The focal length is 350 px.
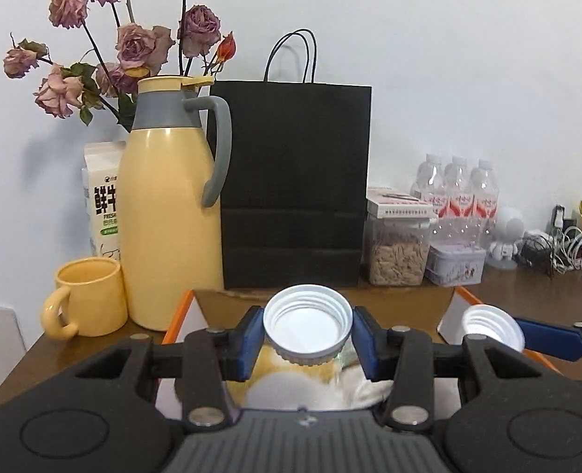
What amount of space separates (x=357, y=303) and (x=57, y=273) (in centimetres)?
38.7

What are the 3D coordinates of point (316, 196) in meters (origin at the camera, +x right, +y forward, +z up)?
(0.039, 0.540, 0.062)

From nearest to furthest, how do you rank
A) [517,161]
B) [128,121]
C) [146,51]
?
[146,51] < [128,121] < [517,161]

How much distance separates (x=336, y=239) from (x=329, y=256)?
1.21 inches

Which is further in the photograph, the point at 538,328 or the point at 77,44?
the point at 77,44

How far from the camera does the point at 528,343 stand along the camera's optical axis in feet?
0.521

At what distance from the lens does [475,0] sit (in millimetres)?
551

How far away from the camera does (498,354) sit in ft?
0.273

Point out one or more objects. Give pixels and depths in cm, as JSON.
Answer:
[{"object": "yellow mug", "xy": [90, 302], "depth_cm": 37.4}, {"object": "white threaded cap", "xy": [308, 323], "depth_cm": 13.9}, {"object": "black paper bag", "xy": [296, 184], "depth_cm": 53.6}, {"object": "brown counter", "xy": [545, 291], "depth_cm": 53.5}, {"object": "yellow thermos jug", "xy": [169, 216], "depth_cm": 38.4}]

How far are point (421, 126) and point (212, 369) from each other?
2.180 feet

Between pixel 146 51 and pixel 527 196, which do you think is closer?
pixel 146 51

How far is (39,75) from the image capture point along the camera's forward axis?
536 mm

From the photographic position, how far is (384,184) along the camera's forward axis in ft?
2.162

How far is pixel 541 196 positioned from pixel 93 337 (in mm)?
951

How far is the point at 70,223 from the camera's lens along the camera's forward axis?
0.627 m

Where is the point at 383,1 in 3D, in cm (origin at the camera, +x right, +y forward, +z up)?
(17.6, 55.1, 46.1)

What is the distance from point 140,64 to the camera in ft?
1.232

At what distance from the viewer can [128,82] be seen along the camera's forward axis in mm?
386
